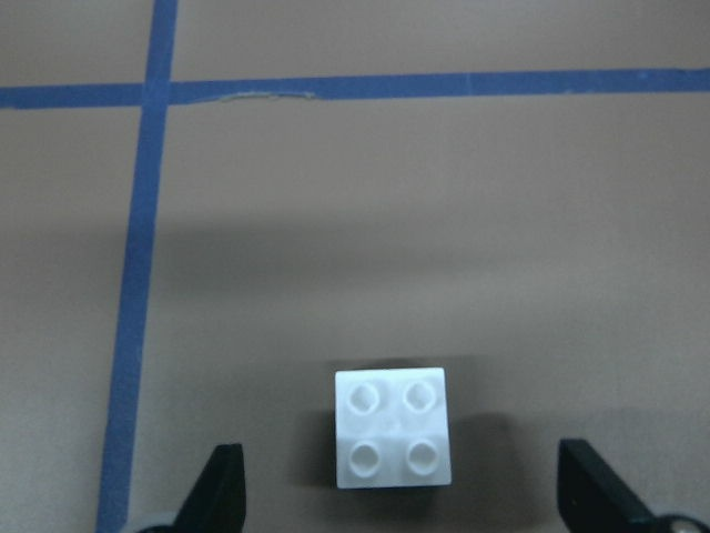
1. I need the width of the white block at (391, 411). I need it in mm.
Just about 32 millimeters.
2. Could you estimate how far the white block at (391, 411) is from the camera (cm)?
Somewhere near 14.9 centimeters.
